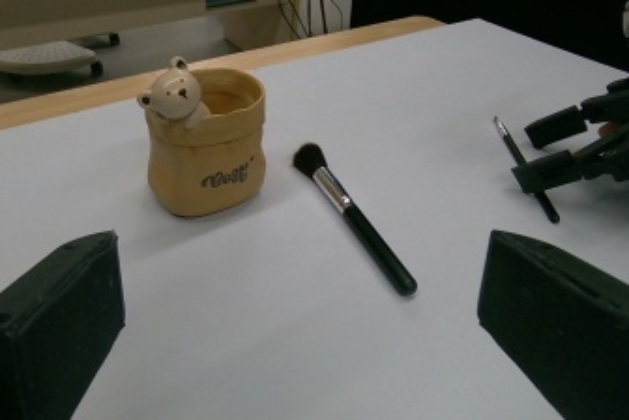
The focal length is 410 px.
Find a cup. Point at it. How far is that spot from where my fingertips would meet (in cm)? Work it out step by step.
Where the fingertips would meet: pixel (293, 252), depth ≈ 11.4 cm
Cup: pixel (208, 145), depth ≈ 24.9 cm
Ahead = object depth - fingertip depth = 24.9 - 11.4 = 13.5 cm
Right of the fingertips ≈ -4.0 cm
Down from the fingertips ≈ -5.6 cm
Total distance = √(ahead² + right² + down²) = √(13.5² + (-4.0)² + (-5.6)²) = 15.2 cm
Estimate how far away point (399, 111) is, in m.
0.407
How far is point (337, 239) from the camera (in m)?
0.277
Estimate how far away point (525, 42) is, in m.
0.550
